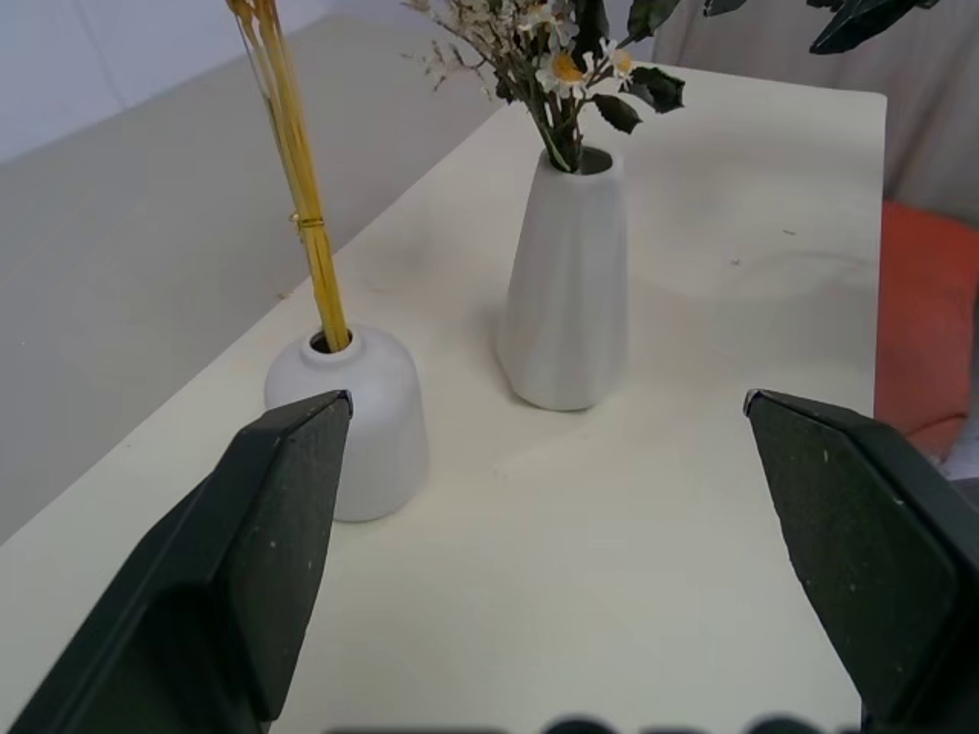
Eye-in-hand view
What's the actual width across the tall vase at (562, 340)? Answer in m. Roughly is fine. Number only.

0.06

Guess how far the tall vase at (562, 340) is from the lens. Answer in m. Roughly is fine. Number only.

0.32

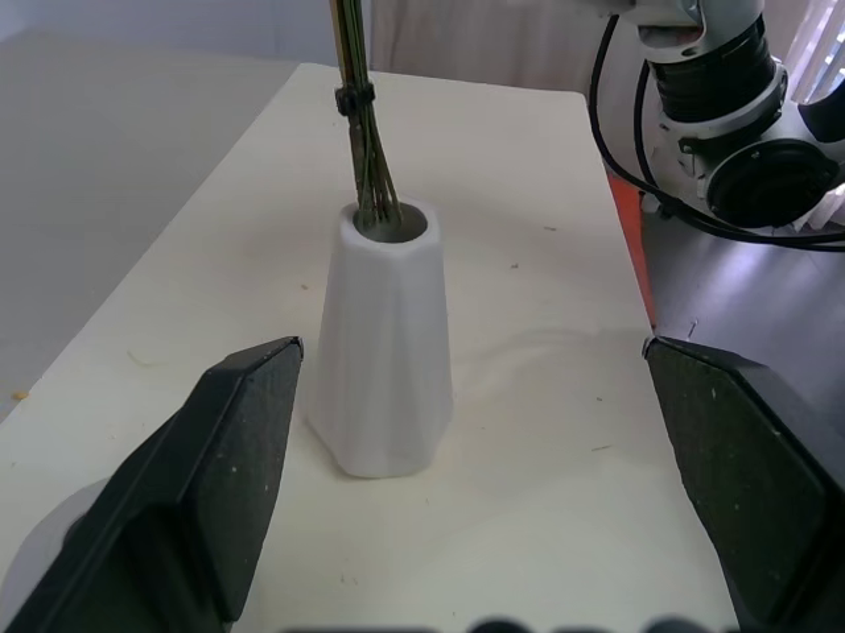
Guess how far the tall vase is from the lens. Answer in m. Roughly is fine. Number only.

0.24

